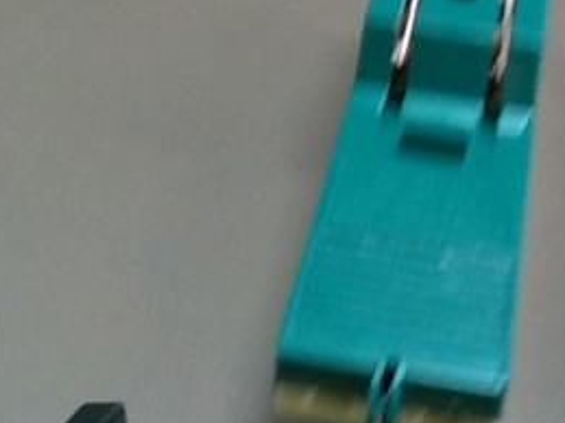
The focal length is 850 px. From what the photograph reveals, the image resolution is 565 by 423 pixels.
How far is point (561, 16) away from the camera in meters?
0.253

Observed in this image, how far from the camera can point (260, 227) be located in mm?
210

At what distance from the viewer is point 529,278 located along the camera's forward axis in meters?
0.195

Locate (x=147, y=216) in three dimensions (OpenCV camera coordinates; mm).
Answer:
(-31, 1, 214)

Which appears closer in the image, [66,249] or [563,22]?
[66,249]

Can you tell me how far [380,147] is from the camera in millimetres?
182

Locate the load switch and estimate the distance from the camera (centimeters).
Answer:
[422, 203], 17.1 centimeters

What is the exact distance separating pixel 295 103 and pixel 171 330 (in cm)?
7.4

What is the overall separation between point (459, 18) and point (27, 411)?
0.397 ft

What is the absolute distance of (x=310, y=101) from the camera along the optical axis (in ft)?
0.771

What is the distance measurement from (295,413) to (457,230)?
0.049 meters

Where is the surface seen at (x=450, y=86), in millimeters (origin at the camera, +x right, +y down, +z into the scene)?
(37, -28, 185)

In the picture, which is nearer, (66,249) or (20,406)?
(20,406)

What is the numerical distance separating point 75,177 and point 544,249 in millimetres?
117

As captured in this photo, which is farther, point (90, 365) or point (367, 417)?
point (90, 365)

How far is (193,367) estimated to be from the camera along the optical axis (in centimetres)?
18.9

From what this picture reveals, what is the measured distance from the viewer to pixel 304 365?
0.517ft

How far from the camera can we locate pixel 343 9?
25.8 centimetres
